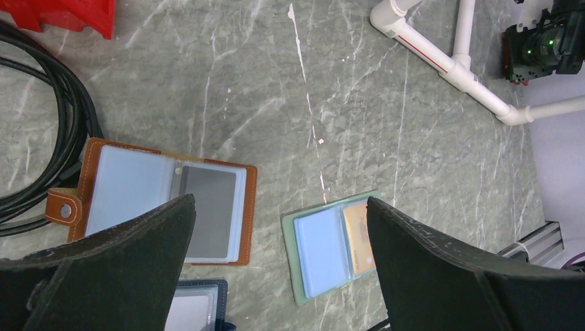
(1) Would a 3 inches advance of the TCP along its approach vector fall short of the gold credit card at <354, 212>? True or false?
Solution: true
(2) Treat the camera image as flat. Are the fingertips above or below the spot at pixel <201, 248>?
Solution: above
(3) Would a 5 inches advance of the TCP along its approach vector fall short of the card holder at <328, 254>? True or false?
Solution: false
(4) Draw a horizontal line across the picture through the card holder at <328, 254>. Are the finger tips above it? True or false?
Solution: true
